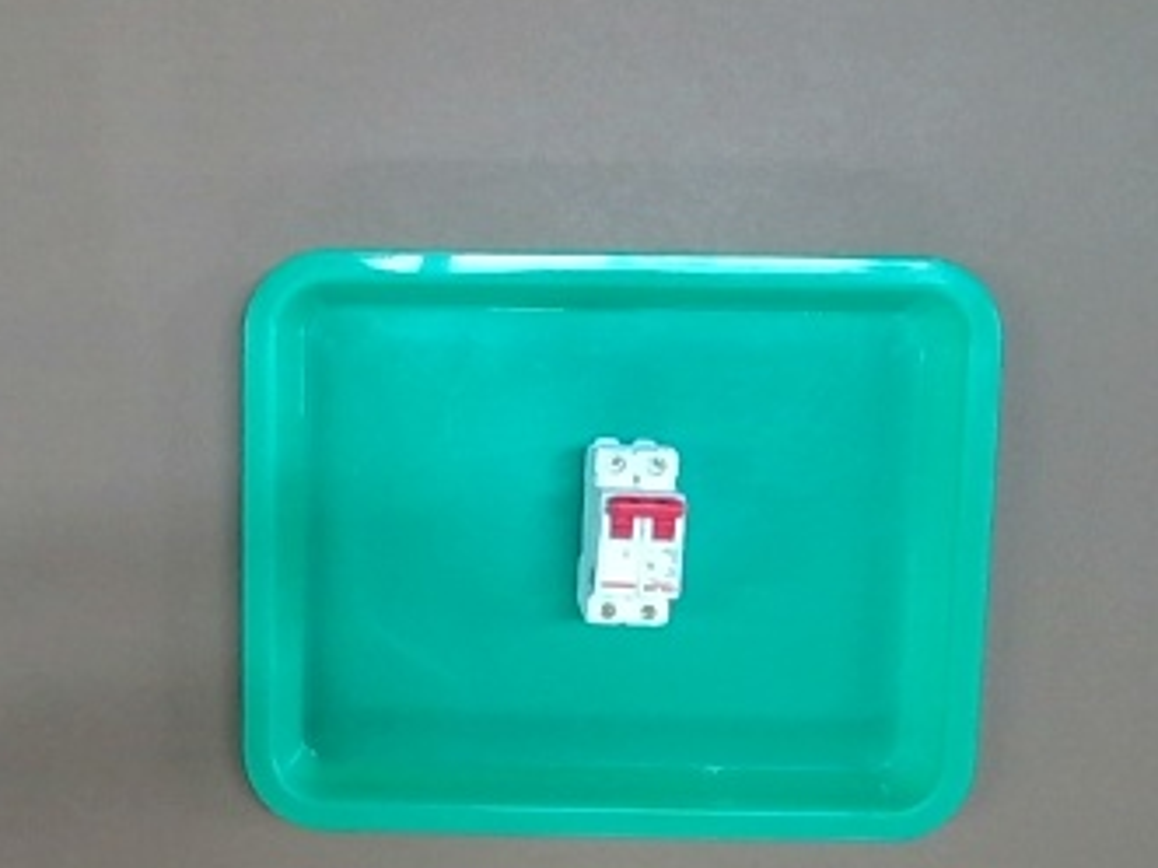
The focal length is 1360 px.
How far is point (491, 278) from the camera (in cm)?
60.0
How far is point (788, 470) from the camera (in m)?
0.627
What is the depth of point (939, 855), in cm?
64.5
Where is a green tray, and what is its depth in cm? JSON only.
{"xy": [432, 687], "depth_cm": 64.5}
